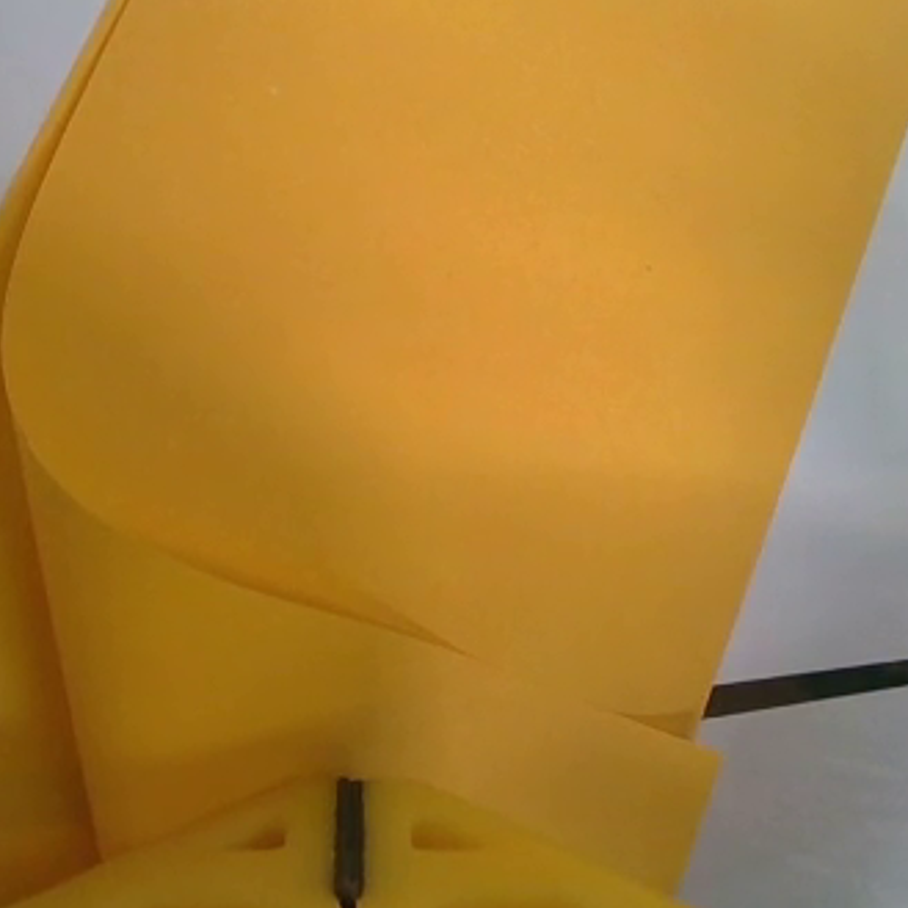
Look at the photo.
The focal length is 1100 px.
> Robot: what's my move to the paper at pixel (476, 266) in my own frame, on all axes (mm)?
right: 11 millimeters, up: 42 millimeters, forward: 26 millimeters
